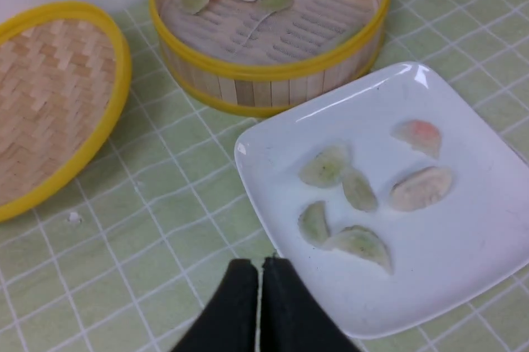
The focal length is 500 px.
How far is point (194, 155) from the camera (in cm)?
51.6
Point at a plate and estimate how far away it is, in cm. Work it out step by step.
Position in the image: (462, 243)
Edges: (337, 88), (462, 303)
Span in the image = √((462 - 337)² + (303 - 88)²) = 249 px
Physical span ≈ 23.7 cm
Distance = focal length · physical span / span in the image = 500 · 23.7 / 249 = 47.6 cm
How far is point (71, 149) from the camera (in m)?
0.47
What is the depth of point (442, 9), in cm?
59.9
